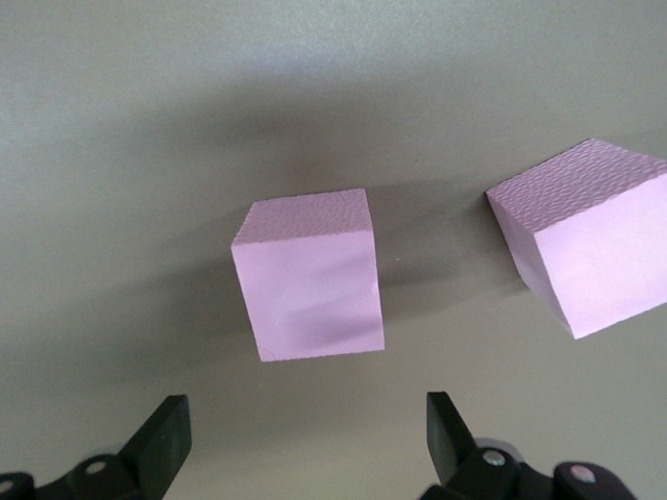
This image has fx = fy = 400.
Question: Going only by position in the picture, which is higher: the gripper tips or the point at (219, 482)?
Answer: the gripper tips

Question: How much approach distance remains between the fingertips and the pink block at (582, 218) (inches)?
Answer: 0.2

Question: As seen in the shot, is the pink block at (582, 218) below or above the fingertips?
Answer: above

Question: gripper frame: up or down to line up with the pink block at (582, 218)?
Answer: up

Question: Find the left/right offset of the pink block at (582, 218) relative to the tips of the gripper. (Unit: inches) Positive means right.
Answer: 4.3

